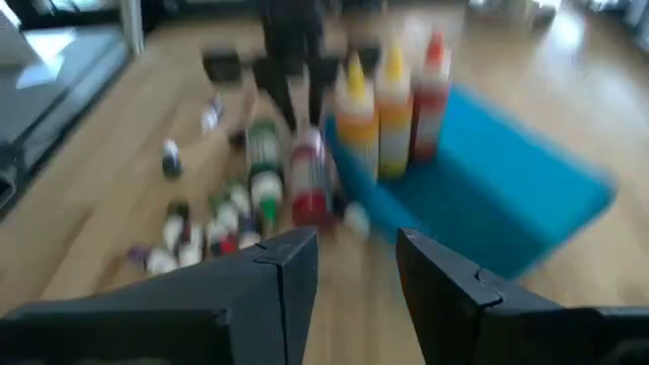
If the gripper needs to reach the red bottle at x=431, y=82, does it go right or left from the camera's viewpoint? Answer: Right.
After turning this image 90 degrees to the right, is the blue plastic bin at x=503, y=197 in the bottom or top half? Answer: Bottom.
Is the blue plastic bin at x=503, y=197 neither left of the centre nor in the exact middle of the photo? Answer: Yes.
